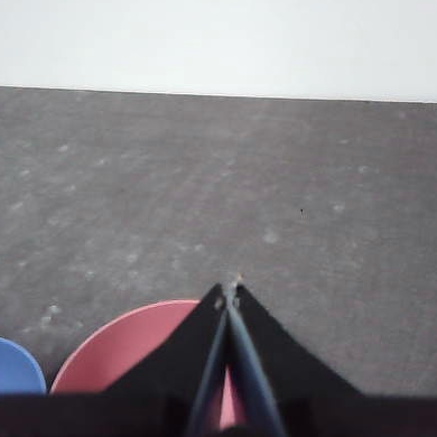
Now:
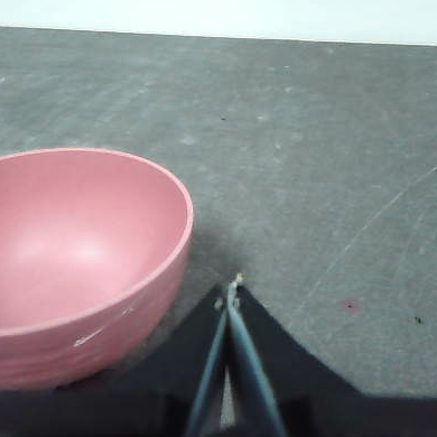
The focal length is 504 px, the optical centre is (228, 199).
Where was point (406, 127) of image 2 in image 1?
out of view
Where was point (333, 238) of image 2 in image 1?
[410, 363]
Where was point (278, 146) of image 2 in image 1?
[355, 245]
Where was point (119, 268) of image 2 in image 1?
hidden
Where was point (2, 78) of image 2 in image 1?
[101, 160]
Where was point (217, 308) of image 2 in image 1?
on the gripper
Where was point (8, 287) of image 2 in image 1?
hidden
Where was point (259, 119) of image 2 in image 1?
[335, 210]
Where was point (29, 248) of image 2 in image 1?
hidden
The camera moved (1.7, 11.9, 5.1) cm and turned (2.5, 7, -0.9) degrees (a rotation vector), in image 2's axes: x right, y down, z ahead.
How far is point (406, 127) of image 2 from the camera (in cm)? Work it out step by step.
Match in image 1: out of view, so can't triangulate
Depth by eye ≈ 48.8 cm
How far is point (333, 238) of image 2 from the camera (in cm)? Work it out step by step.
Match in image 1: (410, 363)
Lens distortion: small
With the camera's turn undone = (410, 363) rotated by (-2.5, -7, 0.9) degrees = (343, 384)
Disparity in y = 384 - 238 = 146 px
Pixels from centre = 384 - 199 = 185 px
Depth = (focal length × move down - pixels from centre × move ahead) / disparity = (504 × 11.9 - 185 × 5.1) / 146 = (5997.6 - 943.5) / 146 = 5054.1 / 146 = 34.6 cm
